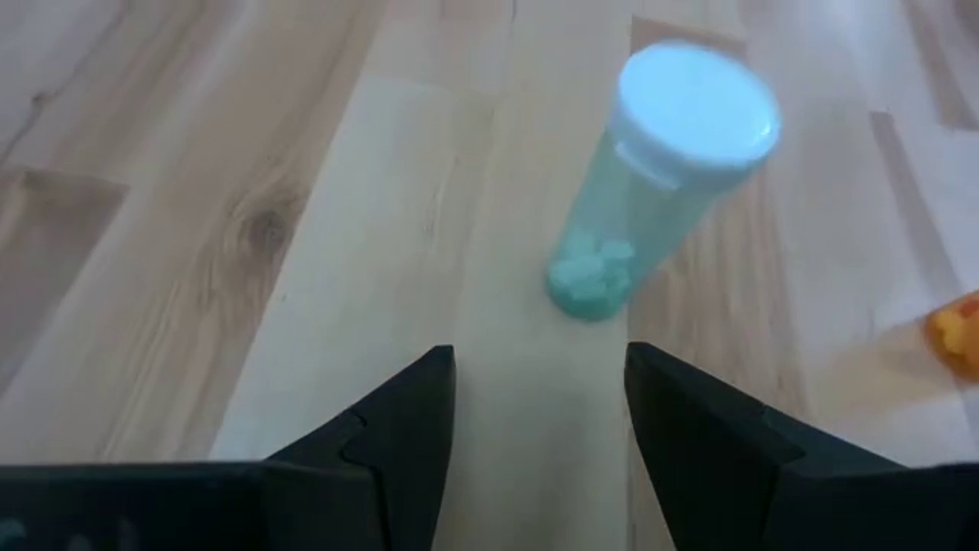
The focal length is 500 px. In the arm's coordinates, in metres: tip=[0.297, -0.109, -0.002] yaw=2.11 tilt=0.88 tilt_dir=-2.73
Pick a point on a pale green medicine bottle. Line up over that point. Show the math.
Pale green medicine bottle: pixel (692, 135)
Spot straight below the gripper: (532, 377)
Offset right in the image ≈ 0.010 m
Offset up in the image ≈ 0.015 m
Image right, in the arm's axes = (cos(yaw), sin(yaw)) = (cos(2.11), sin(2.11)) = (-0.513, 0.858)
Image up, in the arm's axes = (-sin(yaw), cos(yaw)) = (-0.858, -0.513)
Move = offset right · image right + offset up · image up = 0.010 · (-0.513, 0.858) + 0.015 · (-0.858, -0.513) = (-0.018, 0.001) m
Goal = tip + move = (0.297, -0.109) + (-0.018, 0.001) = (0.279, -0.108) m
Length of the move = √((-0.018)² + 0.001²) = 0.018 m
Already lined up (within 0.02 m)? 0.018 < 0.02, so yes
